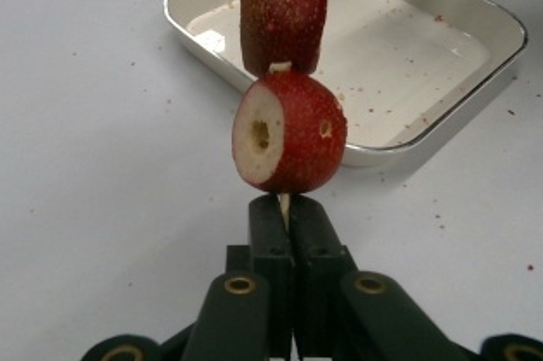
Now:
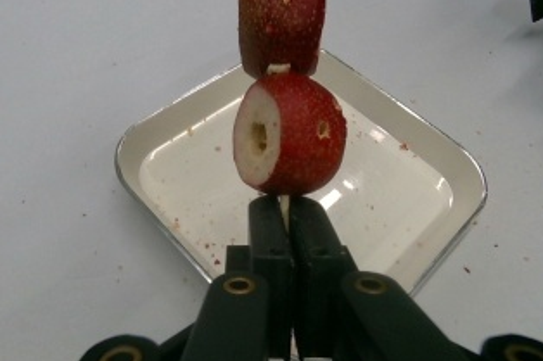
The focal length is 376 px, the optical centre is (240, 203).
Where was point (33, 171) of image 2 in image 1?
[83, 33]
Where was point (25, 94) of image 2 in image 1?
out of view
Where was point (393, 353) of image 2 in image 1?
on the gripper
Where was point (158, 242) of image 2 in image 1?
[204, 84]
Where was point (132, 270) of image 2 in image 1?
[181, 103]
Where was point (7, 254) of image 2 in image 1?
[61, 90]
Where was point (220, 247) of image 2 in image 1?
hidden
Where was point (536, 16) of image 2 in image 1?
out of view
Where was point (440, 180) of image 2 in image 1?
[476, 44]
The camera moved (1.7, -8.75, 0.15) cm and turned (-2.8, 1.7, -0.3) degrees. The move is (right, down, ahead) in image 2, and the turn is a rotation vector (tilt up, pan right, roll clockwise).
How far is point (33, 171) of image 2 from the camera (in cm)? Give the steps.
Same point in image 1: (83, 33)
Lens distortion: small
Without the rotation = (83, 33) rotated by (2.8, -1.7, 0.3) degrees = (67, 7)
Parallax in y = 7 − 171 = -164 px
Pixels from centre = 7 − 203 = -196 px
Depth = (focal length × move down − pixels from centre × move ahead) ÷ parallax = (376 × (-8.75) − (-196) × 0.15) ÷ (-164) = (-3290 − (-29.4)) ÷ (-164) = -3260.6 ÷ (-164) = 19.9 cm
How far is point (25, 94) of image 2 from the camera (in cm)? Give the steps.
Same point in image 1: out of view, so can't triangulate
Depth by eye ≈ 22.3 cm
